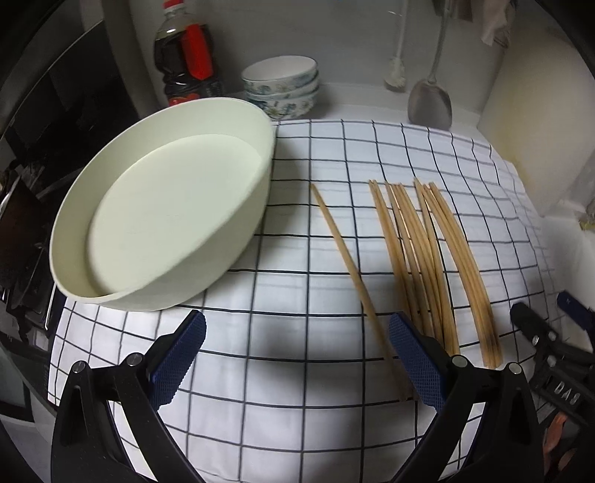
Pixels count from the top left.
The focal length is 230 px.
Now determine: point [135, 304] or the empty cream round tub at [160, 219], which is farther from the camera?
The empty cream round tub at [160, 219].
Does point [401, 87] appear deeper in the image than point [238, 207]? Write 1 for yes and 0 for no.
1
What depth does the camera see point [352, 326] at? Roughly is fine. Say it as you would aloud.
Eighteen centimetres.
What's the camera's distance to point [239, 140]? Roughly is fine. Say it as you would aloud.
Twenty-seven centimetres.
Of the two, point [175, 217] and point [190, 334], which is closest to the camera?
Point [190, 334].
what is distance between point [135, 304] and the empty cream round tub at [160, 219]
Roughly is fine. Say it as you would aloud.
Eleven centimetres.
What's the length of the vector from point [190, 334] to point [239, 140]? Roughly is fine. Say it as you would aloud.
Twenty-six centimetres.
